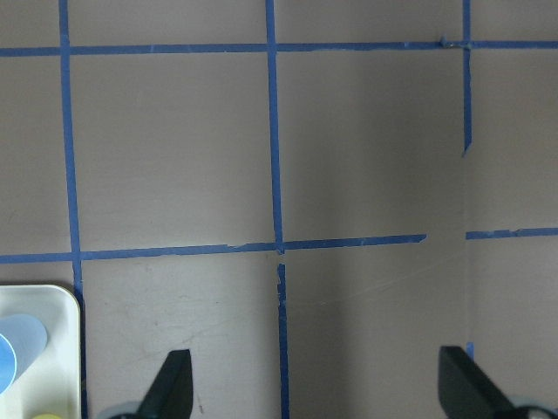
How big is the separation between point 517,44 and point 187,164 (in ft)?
1.452

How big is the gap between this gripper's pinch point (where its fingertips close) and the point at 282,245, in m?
0.337

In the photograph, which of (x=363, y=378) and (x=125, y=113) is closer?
(x=125, y=113)

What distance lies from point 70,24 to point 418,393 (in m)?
0.619

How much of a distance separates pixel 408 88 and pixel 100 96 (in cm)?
37.2

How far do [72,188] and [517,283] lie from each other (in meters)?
0.567

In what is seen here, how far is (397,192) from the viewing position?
19.95 inches

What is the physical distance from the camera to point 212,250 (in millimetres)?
491

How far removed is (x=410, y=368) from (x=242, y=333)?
0.715ft

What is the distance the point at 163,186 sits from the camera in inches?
19.04

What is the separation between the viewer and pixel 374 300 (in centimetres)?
50.8

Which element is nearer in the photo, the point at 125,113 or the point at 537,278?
the point at 125,113

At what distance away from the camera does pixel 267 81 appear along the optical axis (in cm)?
49.0

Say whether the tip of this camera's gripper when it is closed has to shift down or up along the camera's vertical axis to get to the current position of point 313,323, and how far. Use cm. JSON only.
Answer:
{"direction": "down", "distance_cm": 8.2}

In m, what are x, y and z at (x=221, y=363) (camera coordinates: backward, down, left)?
(-0.495, 0.187, 0.073)

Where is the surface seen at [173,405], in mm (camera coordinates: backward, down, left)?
(-122, 59, 33)

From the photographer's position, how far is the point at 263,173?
1.616 feet

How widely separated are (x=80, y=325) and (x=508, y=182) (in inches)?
22.03

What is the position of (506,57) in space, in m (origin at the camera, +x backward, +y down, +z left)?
(-0.513, -0.196, -0.286)

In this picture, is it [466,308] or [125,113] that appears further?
[466,308]

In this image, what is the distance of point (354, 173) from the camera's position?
502 mm

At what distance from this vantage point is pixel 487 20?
51.0 cm

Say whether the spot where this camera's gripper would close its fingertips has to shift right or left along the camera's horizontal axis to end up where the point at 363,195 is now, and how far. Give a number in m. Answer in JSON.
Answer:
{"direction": "right", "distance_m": 0.089}

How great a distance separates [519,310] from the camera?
1.722 ft

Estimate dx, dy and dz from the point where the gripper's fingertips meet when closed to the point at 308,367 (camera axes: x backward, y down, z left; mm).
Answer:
(-344, 138, -21)
